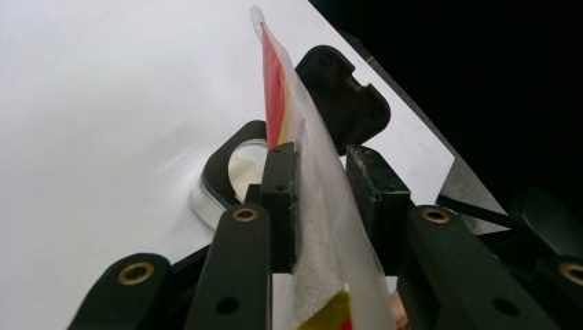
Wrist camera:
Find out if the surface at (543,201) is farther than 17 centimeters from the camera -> Yes.
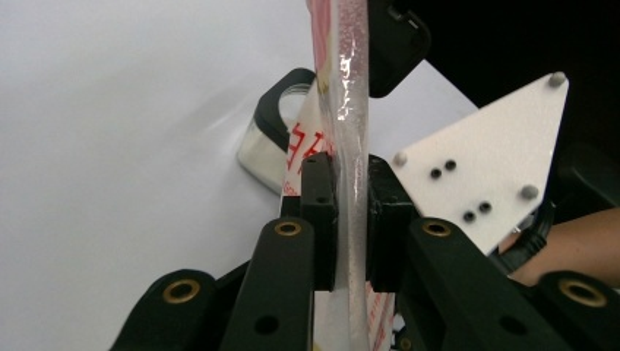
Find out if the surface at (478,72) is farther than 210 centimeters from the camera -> No.
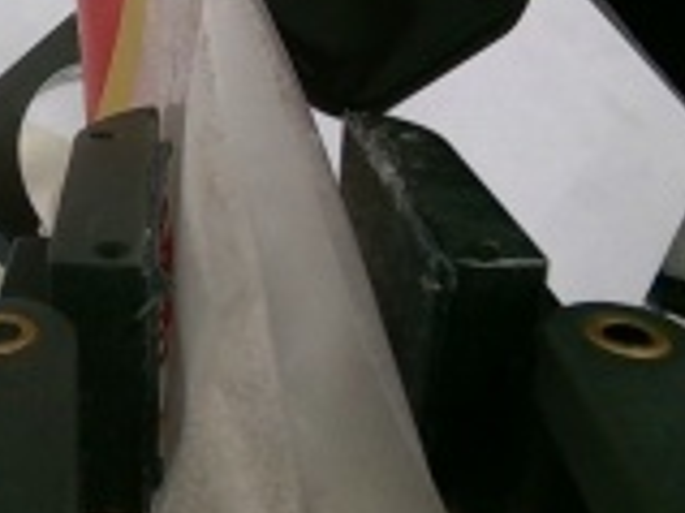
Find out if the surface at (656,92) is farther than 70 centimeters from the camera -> No.
